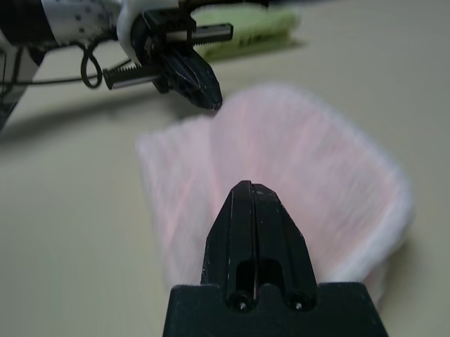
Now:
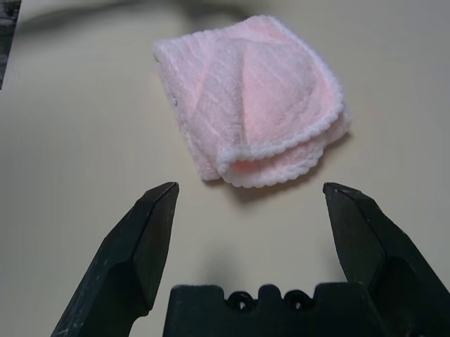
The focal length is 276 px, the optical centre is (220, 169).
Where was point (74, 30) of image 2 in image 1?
[63, 130]
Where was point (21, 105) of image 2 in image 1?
out of view
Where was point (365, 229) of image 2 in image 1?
on the gripper
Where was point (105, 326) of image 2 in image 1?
on the gripper
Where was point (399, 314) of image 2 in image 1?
on the gripper
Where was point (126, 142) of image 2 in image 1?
[93, 278]
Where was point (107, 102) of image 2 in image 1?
[81, 216]
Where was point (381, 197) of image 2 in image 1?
out of view
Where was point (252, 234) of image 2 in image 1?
out of view
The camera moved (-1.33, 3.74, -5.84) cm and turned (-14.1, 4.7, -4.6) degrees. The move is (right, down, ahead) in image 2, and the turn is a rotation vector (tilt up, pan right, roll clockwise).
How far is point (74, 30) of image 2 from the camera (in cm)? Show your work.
Same point in image 1: (63, 130)
Lens distortion: small
With the camera's turn undone = (63, 130) rotated by (14.1, -4.7, 4.6) degrees = (25, 37)
Disparity in x = 25 - 74 = -49 px
Pixels from centre = 25 - 220 = -195 px
Depth = (focal length * move right - pixels from centre * move ahead) / disparity = (276 * (-1.33) - (-195) * (-5.84)) / (-49) = (-367.08 - 1138.8) / (-49) = -1505.88 / (-49) = 30.7 cm
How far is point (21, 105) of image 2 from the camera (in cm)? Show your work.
Same point in image 1: out of view, so can't triangulate
Depth: about 23.6 cm
